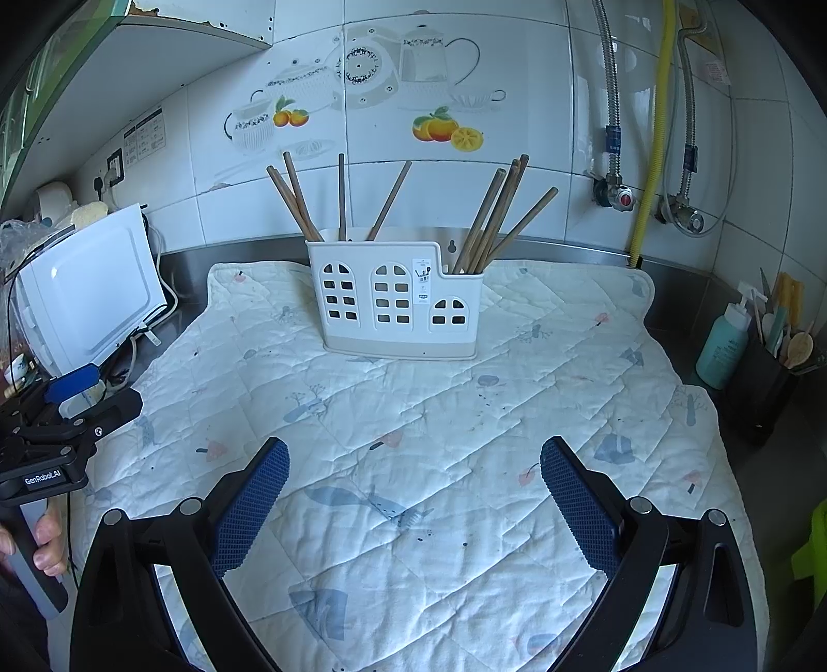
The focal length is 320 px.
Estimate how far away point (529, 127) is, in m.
0.34
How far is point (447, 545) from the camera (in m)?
0.20
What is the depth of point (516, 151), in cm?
36.8
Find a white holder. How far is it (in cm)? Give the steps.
Pixel: (388, 297)
Edges: (316, 292), (480, 292)
Span in the image = 480 - 316 = 164 px
Actual span ≈ 18.7 cm
Depth = focal length * actual span / span in the image = 320 * 18.7 / 164 = 36.5 cm
